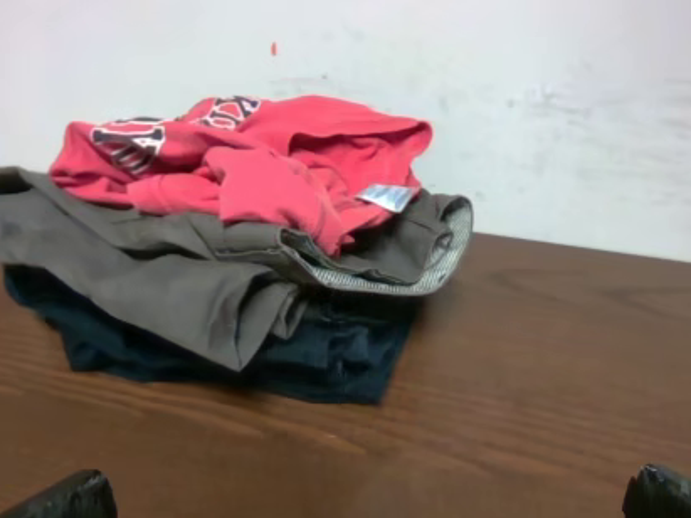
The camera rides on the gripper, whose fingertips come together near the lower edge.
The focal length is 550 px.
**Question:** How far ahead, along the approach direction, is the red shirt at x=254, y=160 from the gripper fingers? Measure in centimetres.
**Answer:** Roughly 21.7 centimeters

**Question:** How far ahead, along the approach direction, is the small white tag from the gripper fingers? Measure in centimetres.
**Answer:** Roughly 30.4 centimeters

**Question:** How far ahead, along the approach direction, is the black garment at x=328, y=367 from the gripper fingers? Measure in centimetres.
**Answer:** Roughly 20.9 centimeters

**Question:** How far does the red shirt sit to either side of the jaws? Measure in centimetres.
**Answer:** 6.1 centimeters to the left

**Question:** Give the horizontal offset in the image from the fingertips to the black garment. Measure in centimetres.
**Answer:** 2.6 centimeters to the left

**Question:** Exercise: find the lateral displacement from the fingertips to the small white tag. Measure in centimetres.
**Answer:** 1.2 centimeters to the right

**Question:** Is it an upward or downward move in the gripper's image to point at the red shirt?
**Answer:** Up

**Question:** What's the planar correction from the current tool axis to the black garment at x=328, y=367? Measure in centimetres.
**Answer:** 2.6 centimeters to the left and 10.8 centimeters down

